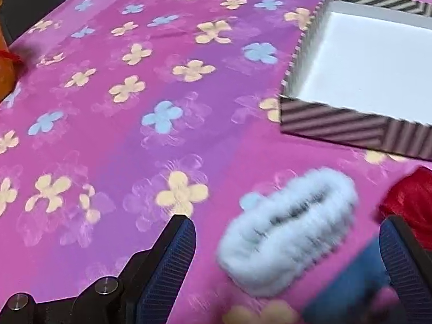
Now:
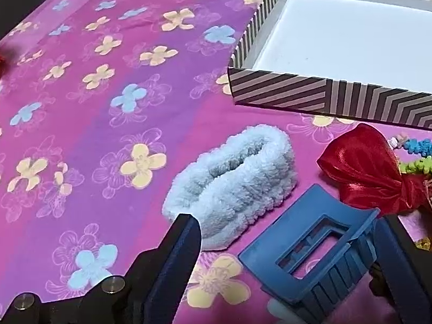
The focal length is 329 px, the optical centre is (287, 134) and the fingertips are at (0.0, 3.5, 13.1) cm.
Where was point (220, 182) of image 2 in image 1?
[283, 232]
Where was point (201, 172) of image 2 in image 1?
[261, 219]
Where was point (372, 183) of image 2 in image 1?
[430, 230]
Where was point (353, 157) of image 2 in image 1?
[413, 203]
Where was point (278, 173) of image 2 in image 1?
[342, 222]
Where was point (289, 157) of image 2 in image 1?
[354, 205]
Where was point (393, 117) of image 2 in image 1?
out of view
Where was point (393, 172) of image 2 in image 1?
out of view
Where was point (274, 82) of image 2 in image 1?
[329, 115]
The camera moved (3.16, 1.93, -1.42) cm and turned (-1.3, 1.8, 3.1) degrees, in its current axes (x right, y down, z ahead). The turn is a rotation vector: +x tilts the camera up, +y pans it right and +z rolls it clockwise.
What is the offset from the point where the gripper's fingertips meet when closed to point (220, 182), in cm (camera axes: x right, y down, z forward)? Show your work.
Match in image 1: (283, 232)
Lens distortion: small
With the camera's turn undone = (283, 232) rotated by (1.3, -1.8, -3.1) degrees = (278, 224)
Shift in x = 278 - 220 = 58 px
Pixels from centre = 278 - 287 = -9 px
Depth = (focal length * move right - pixels from centre * move ahead) / shift = (329 * 3.16 - (-9) * (-1.42)) / 58 = (1039.64 - 12.78) / 58 = 1026.86 / 58 = 17.7 cm
Right of the camera = (x - centre x) * depth / focal length = (220 - 287) * 17.7 / 329 = -3.6 cm
Down from the camera = (y - centre y) * depth / focal length = (182 - 134) * 17.7 / 329 = 2.6 cm
Offset = (right, down, depth) - fingertips = (-3.6, 2.6, 17.7) - (0.0, 3.5, 13.1) = (-3.6, -0.9, 4.6) cm
Between the fingers? no
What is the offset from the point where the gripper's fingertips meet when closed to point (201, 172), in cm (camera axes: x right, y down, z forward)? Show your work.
Match in image 1: (261, 219)
Lens distortion: small
With the camera's turn undone = (261, 219) rotated by (1.3, -1.8, -3.1) degrees = (255, 213)
Shift in x = 255 - 201 = 54 px
Pixels from centre = 255 - 287 = -32 px
Depth = (focal length * move right - pixels from centre * move ahead) / shift = (329 * 3.16 - (-32) * (-1.42)) / 54 = (1039.64 - 45.44) / 54 = 994.2 / 54 = 18.4 cm
Right of the camera = (x - centre x) * depth / focal length = (201 - 287) * 18.4 / 329 = -4.8 cm
Down from the camera = (y - centre y) * depth / focal length = (172 - 134) * 18.4 / 329 = 2.1 cm
Offset = (right, down, depth) - fingertips = (-4.8, 2.1, 18.4) - (0.0, 3.5, 13.1) = (-4.8, -1.4, 5.3) cm
Between the fingers? no
